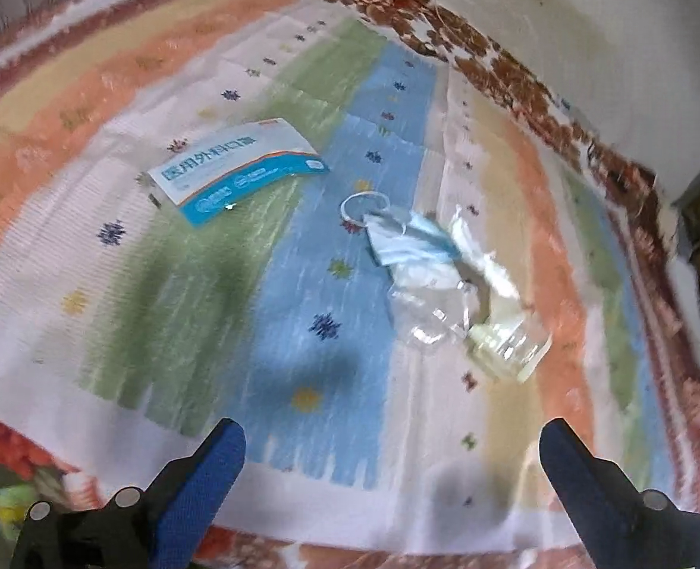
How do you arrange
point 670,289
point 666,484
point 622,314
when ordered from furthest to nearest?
point 670,289 → point 622,314 → point 666,484

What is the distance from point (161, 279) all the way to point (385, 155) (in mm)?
304

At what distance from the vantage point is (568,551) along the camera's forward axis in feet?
0.86

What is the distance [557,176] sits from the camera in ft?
2.40

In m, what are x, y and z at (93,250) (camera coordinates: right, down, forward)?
(-0.194, -0.031, 0.226)

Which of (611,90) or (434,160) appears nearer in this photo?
(434,160)

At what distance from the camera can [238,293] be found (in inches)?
10.36

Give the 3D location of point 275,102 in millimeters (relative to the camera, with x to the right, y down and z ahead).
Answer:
(-94, -221, 400)

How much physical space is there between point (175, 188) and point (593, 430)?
1.747 ft

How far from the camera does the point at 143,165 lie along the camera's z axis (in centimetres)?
27.7

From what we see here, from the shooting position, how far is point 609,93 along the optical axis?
0.86 m

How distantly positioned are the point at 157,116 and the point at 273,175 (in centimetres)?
15.8

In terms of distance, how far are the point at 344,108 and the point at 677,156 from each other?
1310mm

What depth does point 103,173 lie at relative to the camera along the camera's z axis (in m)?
0.26

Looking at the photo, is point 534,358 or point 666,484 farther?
point 666,484

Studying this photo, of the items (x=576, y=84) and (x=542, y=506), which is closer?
(x=542, y=506)

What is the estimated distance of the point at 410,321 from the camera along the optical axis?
32.0 cm

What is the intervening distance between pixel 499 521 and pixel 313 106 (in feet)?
1.63

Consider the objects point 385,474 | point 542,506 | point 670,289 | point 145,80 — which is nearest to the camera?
point 385,474

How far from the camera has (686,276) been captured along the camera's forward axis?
0.83 metres

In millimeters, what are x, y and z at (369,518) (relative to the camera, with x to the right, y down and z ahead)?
(10, 159, 214)

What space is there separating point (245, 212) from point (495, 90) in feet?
2.68

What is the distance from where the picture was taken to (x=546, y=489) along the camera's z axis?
0.28 metres
